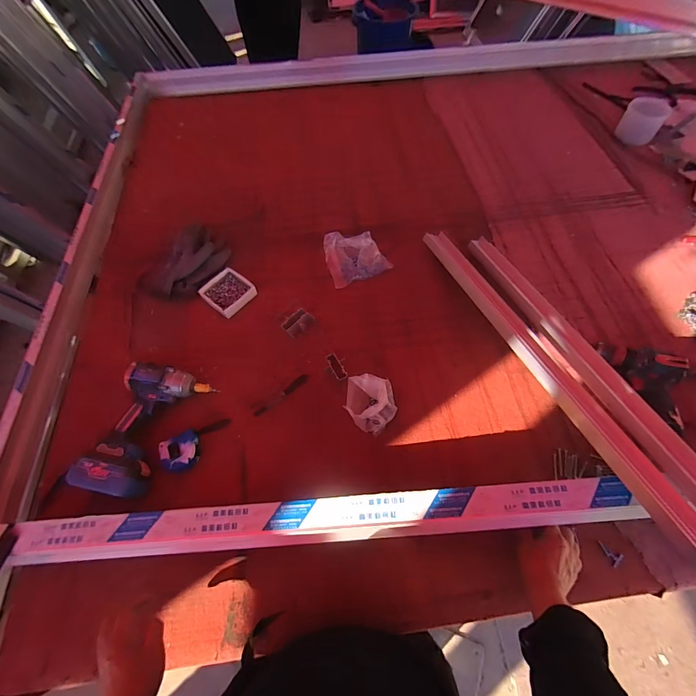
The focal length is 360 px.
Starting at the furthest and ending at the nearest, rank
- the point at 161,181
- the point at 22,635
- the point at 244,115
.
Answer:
the point at 244,115 → the point at 161,181 → the point at 22,635

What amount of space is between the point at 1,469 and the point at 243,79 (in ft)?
5.179

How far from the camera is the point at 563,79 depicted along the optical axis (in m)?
1.410

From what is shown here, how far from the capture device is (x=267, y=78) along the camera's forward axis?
4.898ft

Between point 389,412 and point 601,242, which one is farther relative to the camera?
point 601,242

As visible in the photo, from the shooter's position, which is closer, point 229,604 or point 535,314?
point 229,604

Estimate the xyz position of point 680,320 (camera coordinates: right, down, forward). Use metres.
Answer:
(0.738, -0.062, 0.791)

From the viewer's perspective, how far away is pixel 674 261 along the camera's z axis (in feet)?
2.955

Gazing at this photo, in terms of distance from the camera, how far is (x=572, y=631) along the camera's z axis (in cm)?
43.4

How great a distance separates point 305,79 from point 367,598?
183.4 cm

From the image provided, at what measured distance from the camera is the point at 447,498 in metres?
0.561

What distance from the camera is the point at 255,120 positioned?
4.382 ft

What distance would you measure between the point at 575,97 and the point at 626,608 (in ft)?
5.879

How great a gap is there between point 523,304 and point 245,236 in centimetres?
71.7

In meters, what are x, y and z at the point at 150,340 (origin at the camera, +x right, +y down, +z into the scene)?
(-0.463, -0.018, 0.835)

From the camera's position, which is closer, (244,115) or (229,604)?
(229,604)

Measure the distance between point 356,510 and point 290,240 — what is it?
2.350 feet

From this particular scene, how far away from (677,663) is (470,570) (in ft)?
3.501

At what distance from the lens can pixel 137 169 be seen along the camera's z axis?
1.117 m

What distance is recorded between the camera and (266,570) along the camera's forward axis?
61.0 centimetres

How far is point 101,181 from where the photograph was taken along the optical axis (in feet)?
3.397

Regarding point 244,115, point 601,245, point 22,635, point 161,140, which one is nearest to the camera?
point 22,635

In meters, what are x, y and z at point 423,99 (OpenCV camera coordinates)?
(0.276, -0.903, 1.294)
